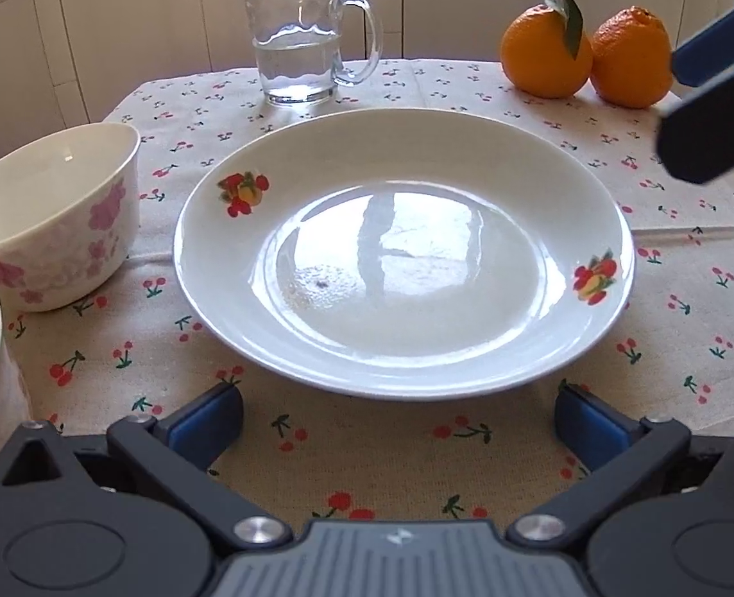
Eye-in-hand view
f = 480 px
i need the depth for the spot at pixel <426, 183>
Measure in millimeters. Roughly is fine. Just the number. 236
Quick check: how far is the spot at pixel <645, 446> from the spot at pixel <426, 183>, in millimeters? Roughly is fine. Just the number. 182
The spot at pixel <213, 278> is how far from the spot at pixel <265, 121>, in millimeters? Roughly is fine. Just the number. 199
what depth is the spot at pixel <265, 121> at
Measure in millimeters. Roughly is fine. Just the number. 323
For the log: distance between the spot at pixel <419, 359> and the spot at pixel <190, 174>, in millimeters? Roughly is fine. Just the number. 190
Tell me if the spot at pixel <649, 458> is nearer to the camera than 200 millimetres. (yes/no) Yes.
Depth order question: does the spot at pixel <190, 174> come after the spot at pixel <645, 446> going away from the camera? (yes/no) Yes.
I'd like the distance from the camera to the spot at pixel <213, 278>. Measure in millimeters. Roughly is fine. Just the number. 166
